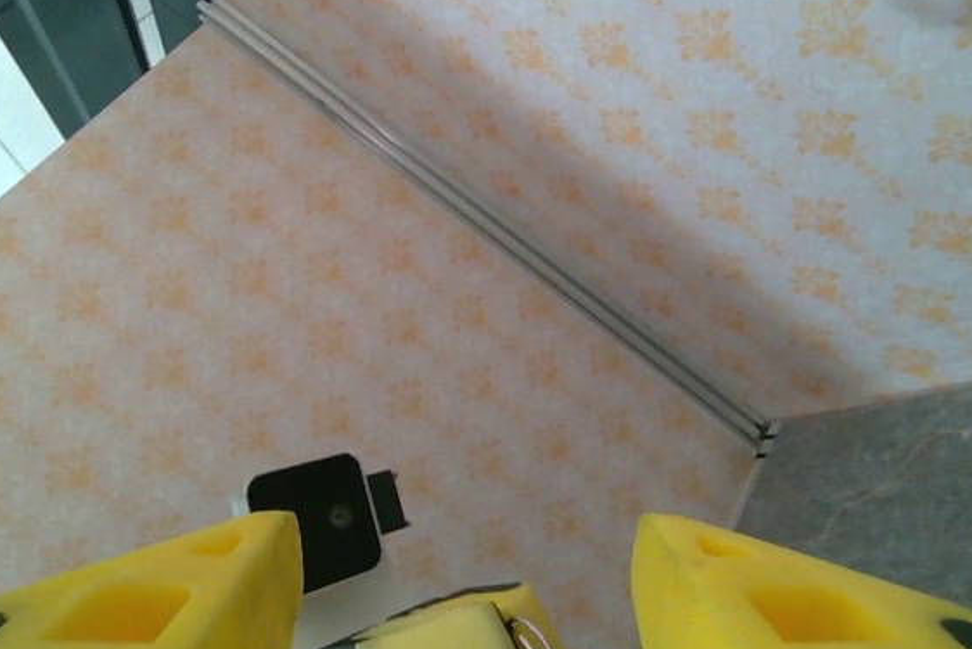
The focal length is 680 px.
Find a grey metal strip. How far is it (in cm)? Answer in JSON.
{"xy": [249, 38], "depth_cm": 89.7}
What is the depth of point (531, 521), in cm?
83.5
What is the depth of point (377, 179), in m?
0.911
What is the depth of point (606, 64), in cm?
61.0
